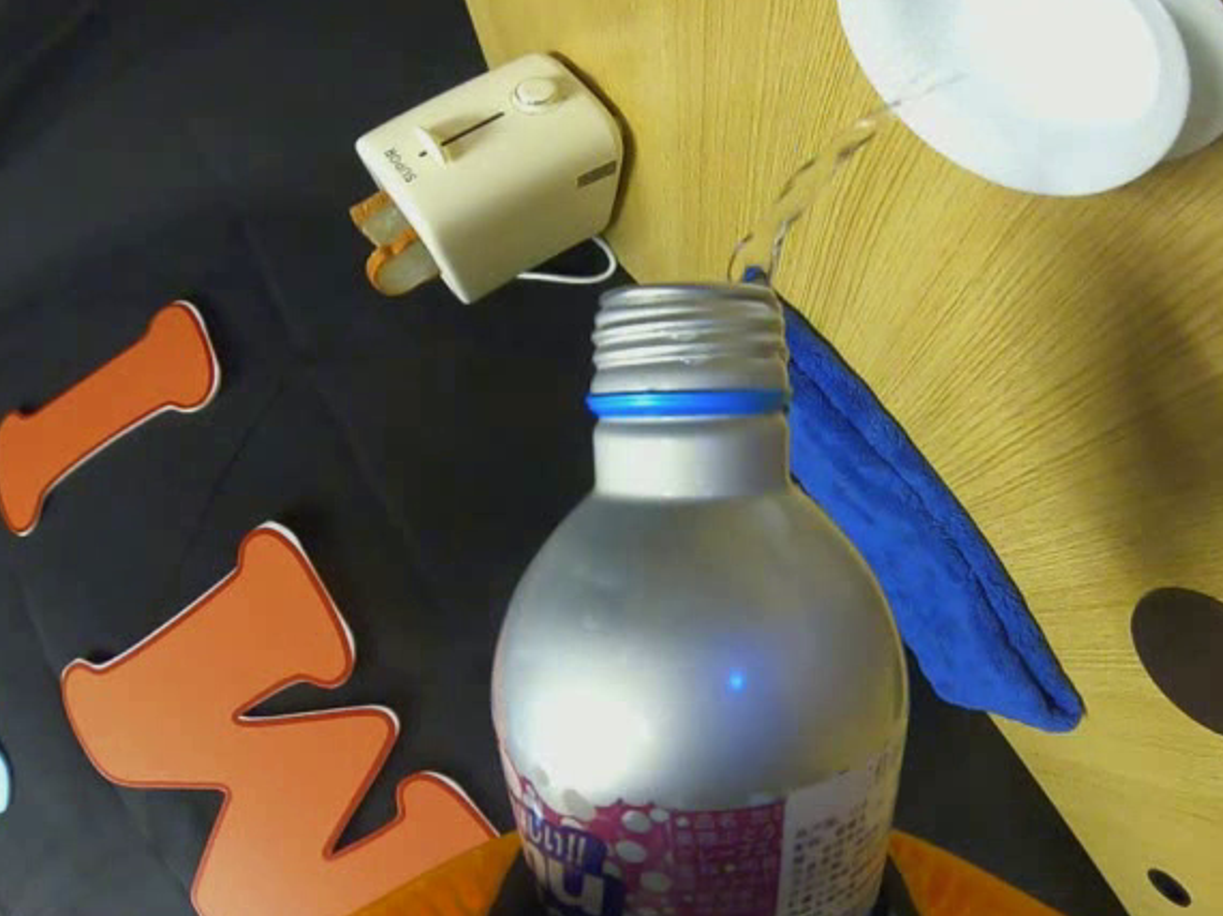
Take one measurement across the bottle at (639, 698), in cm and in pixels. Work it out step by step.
True span ≈ 5.5 cm
Edges: (492, 698), (906, 698)
Span in the image = 906 - 492 = 414 px
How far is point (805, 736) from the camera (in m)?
0.077
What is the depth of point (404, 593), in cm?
47.0
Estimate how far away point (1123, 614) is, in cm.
25.1
